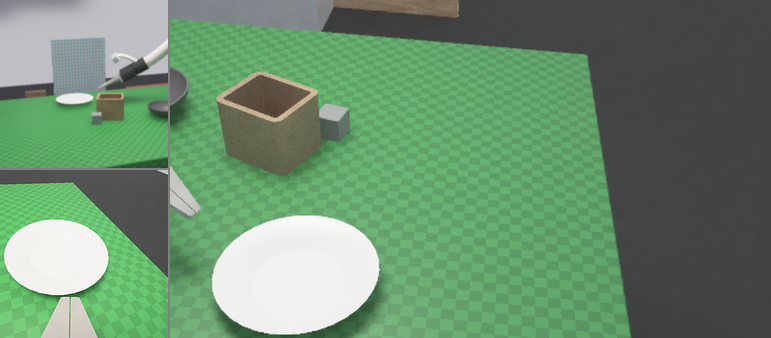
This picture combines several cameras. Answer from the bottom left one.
Along its own axes, the gripper should go toward the plate by 0.02 m to the left and 0.00 m up.
For the fingertips to be even with the plate, the arm must advance 0.11 m.
